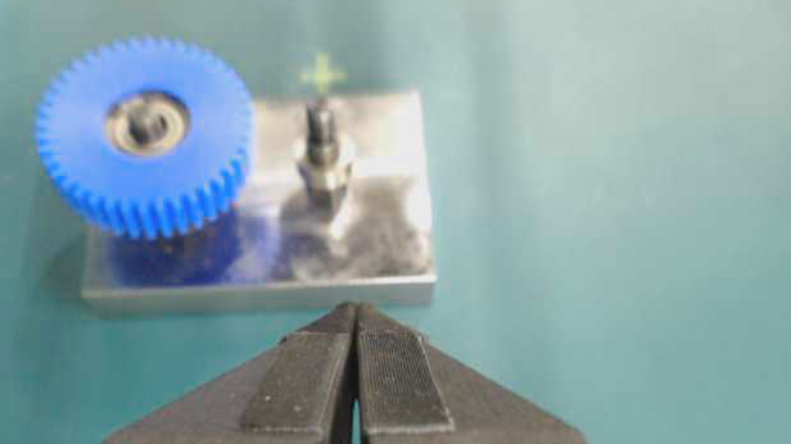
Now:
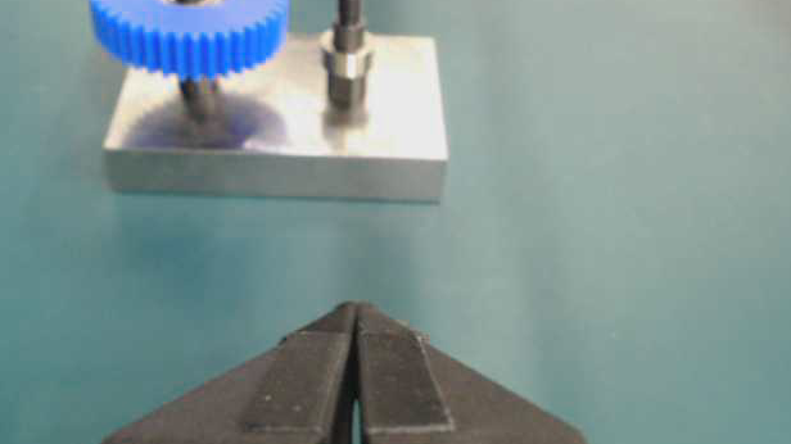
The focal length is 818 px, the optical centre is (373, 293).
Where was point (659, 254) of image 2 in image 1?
[657, 358]
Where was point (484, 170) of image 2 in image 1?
[478, 256]
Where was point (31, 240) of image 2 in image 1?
[27, 391]
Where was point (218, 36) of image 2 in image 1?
[185, 197]
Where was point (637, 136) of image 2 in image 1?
[641, 193]
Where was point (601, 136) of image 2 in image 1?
[602, 197]
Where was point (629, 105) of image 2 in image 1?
[634, 148]
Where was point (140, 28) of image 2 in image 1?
[101, 199]
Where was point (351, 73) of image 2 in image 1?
[330, 185]
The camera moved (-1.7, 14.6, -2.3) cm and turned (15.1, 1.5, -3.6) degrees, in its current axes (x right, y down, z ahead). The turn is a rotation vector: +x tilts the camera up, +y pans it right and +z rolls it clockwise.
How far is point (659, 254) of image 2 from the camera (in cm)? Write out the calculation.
In image 1: (657, 358)
Lens distortion: small
Without the rotation = (657, 358) rotated by (-15.1, -1.5, 3.6) degrees = (638, 602)
Disparity in y = 602 - 254 = 348 px
Pixels from centre = 602 - 293 = 309 px
Depth = (focal length * move down - pixels from centre * move ahead) / disparity = (818 * 14.6 - 309 * (-2.3)) / 348 = (11942.8 - (-710.7)) / 348 = 12653.5 / 348 = 36.4 cm
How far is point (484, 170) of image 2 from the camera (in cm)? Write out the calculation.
In image 1: (478, 256)
Lens distortion: small
Without the rotation = (478, 256) rotated by (-15.1, -1.5, 3.6) degrees = (454, 480)
Disparity in y = 480 - 170 = 310 px
Pixels from centre = 480 - 293 = 187 px
Depth = (focal length * move down - pixels from centre * move ahead) / disparity = (818 * 14.6 - 187 * (-2.3)) / 310 = (11942.8 - (-430.1)) / 310 = 12372.9 / 310 = 39.9 cm
